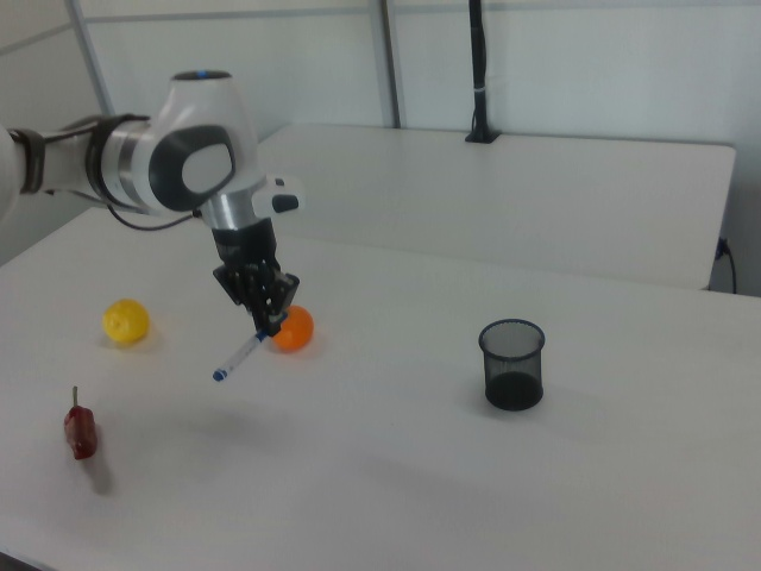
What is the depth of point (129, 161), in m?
0.75
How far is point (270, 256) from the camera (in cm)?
91.3
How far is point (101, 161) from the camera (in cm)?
77.2
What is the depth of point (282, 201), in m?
0.88
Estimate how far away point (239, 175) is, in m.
0.84
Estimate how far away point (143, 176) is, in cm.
74.4
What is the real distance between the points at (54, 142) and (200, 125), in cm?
15.1
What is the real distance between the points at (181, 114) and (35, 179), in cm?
16.1
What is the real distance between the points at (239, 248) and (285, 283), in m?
0.07
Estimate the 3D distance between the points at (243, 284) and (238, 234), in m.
0.09
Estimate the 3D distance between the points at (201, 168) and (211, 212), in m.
0.10
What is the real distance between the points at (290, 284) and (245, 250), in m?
0.07
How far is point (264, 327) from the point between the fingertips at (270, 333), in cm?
1.2
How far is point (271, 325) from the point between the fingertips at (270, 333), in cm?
2.7
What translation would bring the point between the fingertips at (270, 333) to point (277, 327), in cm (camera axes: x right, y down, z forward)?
1.3, -1.0, -2.2
